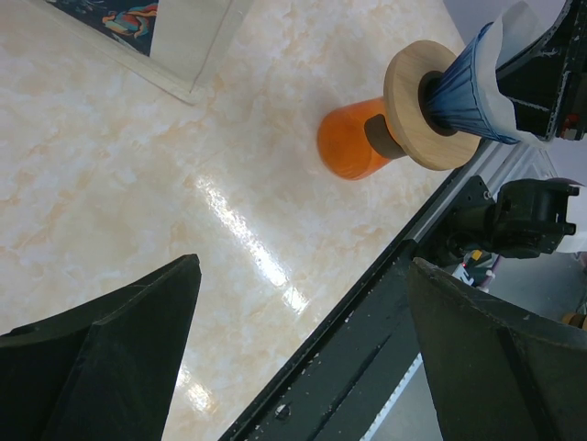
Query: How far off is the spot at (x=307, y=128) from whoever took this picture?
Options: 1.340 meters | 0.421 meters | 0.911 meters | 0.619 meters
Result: 0.421 meters
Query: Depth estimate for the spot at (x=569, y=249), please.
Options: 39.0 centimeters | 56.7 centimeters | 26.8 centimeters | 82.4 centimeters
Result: 39.0 centimeters
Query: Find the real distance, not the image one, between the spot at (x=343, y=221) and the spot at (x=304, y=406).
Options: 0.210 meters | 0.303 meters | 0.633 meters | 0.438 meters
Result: 0.210 meters
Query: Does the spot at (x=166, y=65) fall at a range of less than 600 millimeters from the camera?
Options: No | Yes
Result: Yes
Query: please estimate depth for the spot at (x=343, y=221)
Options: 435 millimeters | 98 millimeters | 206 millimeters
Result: 435 millimeters
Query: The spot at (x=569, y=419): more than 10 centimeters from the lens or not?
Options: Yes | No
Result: No
